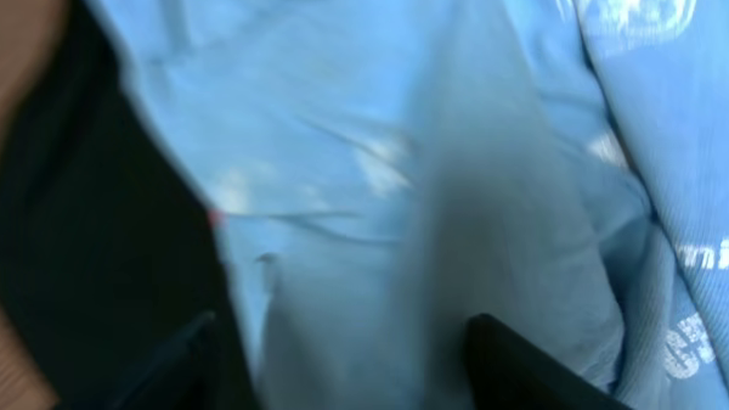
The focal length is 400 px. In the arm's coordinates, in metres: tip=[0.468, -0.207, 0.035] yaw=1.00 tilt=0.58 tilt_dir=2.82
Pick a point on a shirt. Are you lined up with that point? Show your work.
Shirt: at (382, 155)
Spot straight below the gripper: (356, 313)
Gap right in the image ≈ 0.009 m
Gap up in the image ≈ 0.050 m
Image right, in the arm's axes = (cos(yaw), sin(yaw)) = (cos(1.00), sin(1.00)) = (0.540, 0.841)
Image up, in the arm's axes = (-sin(yaw), cos(yaw)) = (-0.841, 0.540)
Move = gap right × image right + gap up × image up = 0.009 × (0.540, 0.841) + 0.050 × (-0.841, 0.540) = (-0.037, 0.035) m
Goal = tip + move = (0.468, -0.207) + (-0.037, 0.035) = (0.431, -0.172) m
Distance to move = √((-0.037)² + 0.035²) = 0.051 m
Lined up (within 0.02 m)? 0.051 ≥ 0.02, so no
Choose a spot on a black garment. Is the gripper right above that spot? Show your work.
Black garment: at (79, 240)
Spot straight below the gripper: (356, 313)
Gap right in the image ≈ -0.106 m
Gap up in the image ≈ 0.022 m
Image right, in the arm's axes = (cos(yaw), sin(yaw)) = (cos(1.00), sin(1.00)) = (0.540, 0.841)
Image up, in the arm's axes = (-sin(yaw), cos(yaw)) = (-0.841, 0.540)
Move = gap right × image right + gap up × image up = -0.106 × (0.540, 0.841) + 0.022 × (-0.841, 0.540) = (-0.076, -0.077) m
Goal = tip + move = (0.468, -0.207) + (-0.076, -0.077) = (0.392, -0.284) m
Distance to move = √((-0.076)² + (-0.077)²) = 0.108 m
Lined up (within 0.02 m)? 0.108 ≥ 0.02, so no
